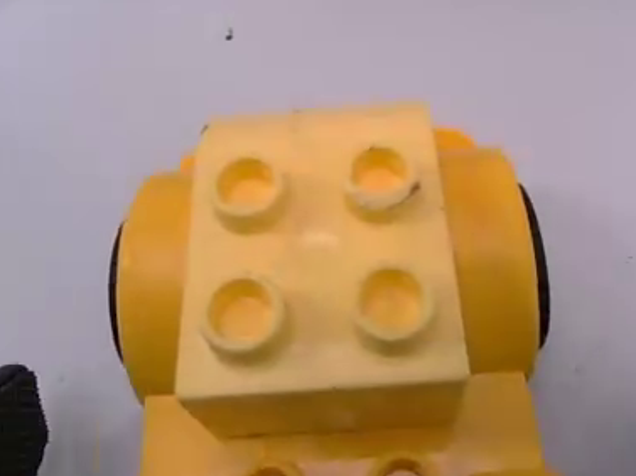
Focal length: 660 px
Gripper-to-pale yellow block at (x=292, y=367) alignment offset, please.
(1) 0.6 centimeters to the left, then 2.2 centimeters down (2) 0.6 centimeters to the left, then 2.2 centimeters up
(2) 0.6 centimeters to the left, then 2.2 centimeters up

How much distance separates the camera from the pale yellow block at (x=292, y=367)?
(1) 7.0 centimeters (2) 4.2 centimeters
(1) 7.0 centimeters

